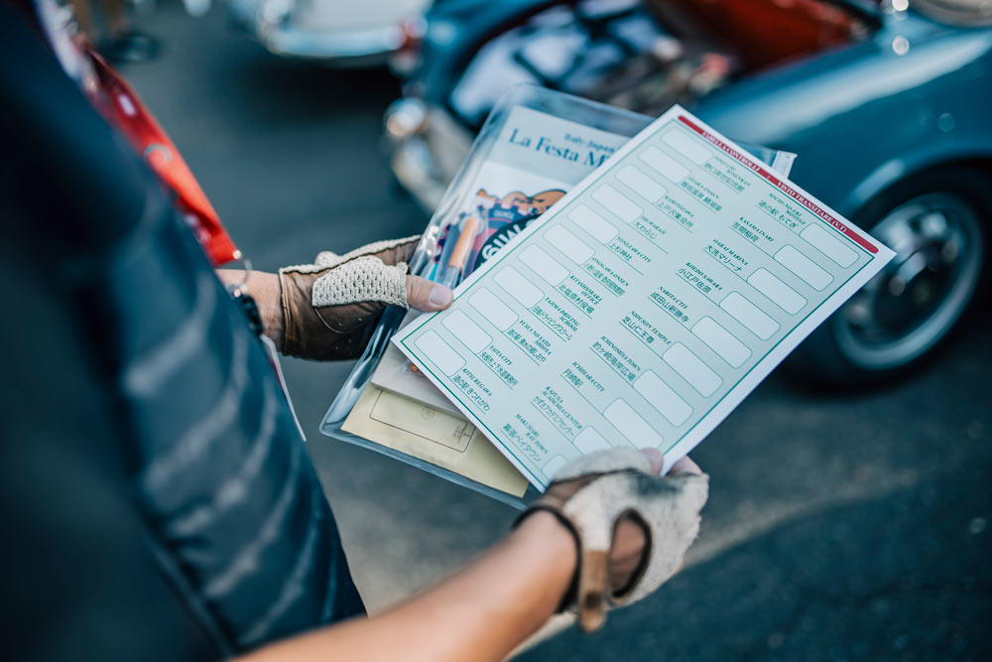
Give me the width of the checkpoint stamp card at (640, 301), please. Maybe 7.0 inches.
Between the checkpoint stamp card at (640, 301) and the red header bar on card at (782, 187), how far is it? Close to 5.0 inches.
